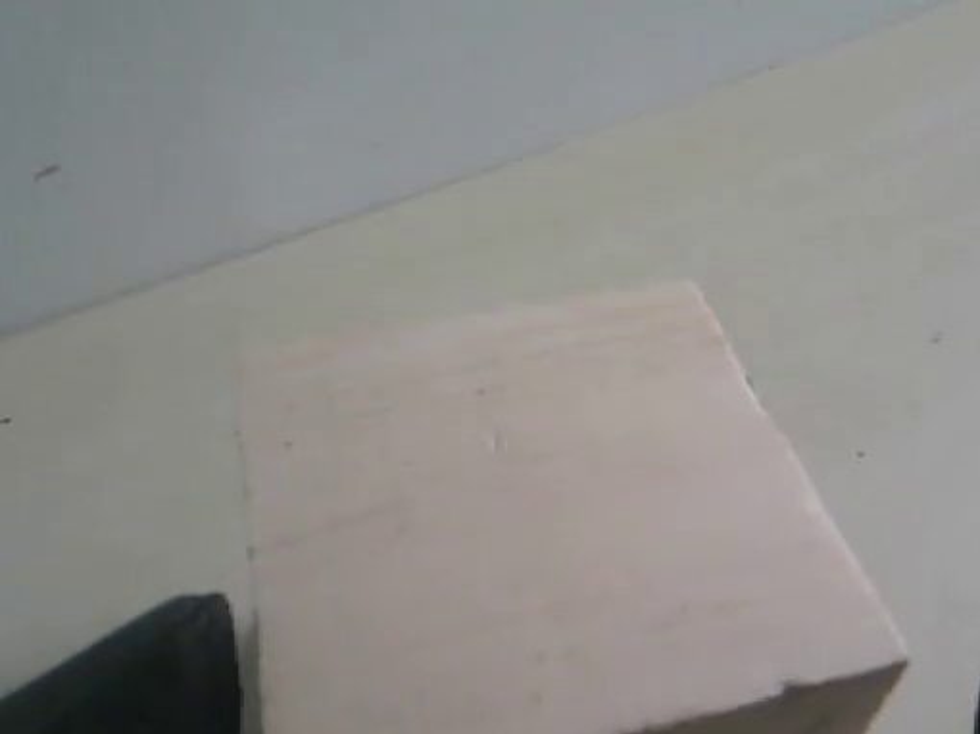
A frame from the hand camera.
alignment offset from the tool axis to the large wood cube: left 5 mm / up 5 mm
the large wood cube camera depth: 115 mm
